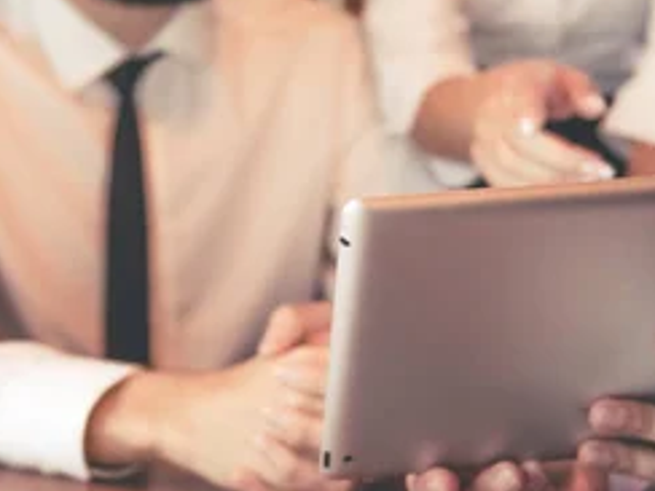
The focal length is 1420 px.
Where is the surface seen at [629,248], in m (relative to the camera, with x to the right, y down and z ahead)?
(0.20, 0.00, 0.97)

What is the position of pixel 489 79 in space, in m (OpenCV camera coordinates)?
(0.19, -0.20, 1.69)

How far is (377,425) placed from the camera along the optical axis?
101cm

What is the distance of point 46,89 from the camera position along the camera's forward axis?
190cm

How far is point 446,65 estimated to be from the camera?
1.74 meters

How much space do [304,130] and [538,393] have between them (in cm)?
98

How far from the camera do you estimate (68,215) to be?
191cm

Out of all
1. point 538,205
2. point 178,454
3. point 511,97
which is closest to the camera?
point 538,205

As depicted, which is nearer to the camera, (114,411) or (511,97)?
(114,411)

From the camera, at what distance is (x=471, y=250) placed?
93 cm

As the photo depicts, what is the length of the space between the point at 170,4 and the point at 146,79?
110mm

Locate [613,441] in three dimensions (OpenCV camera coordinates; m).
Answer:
(0.22, 0.15, 1.09)

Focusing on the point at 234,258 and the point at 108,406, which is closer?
the point at 108,406

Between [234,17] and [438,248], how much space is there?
1132mm

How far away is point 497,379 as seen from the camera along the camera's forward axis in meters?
1.02

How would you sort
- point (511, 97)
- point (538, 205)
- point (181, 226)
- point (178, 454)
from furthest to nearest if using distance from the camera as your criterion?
1. point (181, 226)
2. point (511, 97)
3. point (178, 454)
4. point (538, 205)

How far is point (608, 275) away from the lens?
3.21 feet

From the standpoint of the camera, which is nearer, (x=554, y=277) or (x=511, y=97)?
(x=554, y=277)

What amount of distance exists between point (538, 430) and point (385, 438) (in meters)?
0.13

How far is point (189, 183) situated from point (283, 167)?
0.13 m

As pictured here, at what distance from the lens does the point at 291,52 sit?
198 centimetres

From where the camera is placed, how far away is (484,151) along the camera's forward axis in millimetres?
1658

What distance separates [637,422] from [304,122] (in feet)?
3.23
